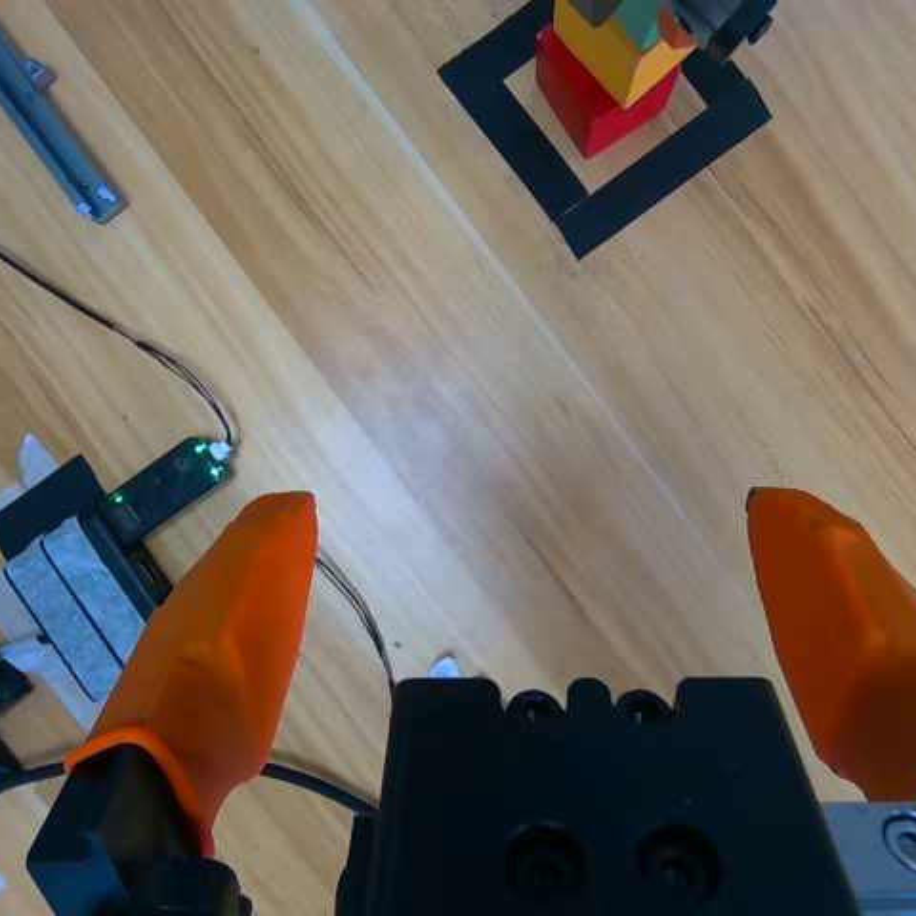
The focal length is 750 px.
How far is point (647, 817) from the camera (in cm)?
6.9
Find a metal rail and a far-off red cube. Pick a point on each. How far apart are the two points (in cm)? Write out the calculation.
Metal rail: at (27, 105), depth ≈ 31.0 cm
Far-off red cube: at (590, 105), depth ≈ 28.0 cm
Gap across the image ≈ 23.3 cm
Depth gap = 31.0 − 28.0 = 3.0 cm
Distance = √(gap across the image² + depth gap²) = √(23.3² + 3.0²) = 23.5 cm
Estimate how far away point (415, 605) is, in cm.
33.4
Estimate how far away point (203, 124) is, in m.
0.323
